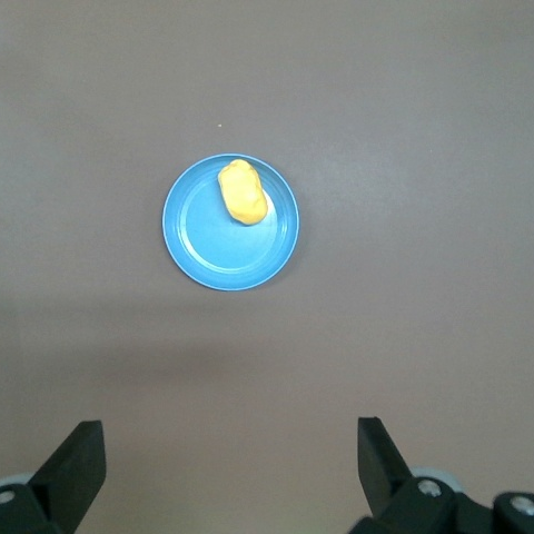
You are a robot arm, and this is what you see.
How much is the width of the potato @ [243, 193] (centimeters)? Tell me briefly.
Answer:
The real-world width of the potato @ [243, 193] is close to 5.6 cm.
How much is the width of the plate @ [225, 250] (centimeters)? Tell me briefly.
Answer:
The real-world width of the plate @ [225, 250] is close to 19.8 cm.
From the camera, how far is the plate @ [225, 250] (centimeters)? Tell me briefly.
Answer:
The camera sees the plate @ [225, 250] at a depth of 64.0 cm.
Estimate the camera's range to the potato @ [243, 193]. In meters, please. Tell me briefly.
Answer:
From the lens, the potato @ [243, 193] is about 0.593 m away.
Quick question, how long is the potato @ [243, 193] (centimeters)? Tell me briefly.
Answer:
Judging from the image, the potato @ [243, 193] is about 9.0 cm long.
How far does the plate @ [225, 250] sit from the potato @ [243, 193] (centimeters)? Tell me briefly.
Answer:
The estimated distance from the plate @ [225, 250] to the potato @ [243, 193] is 9.5 cm.
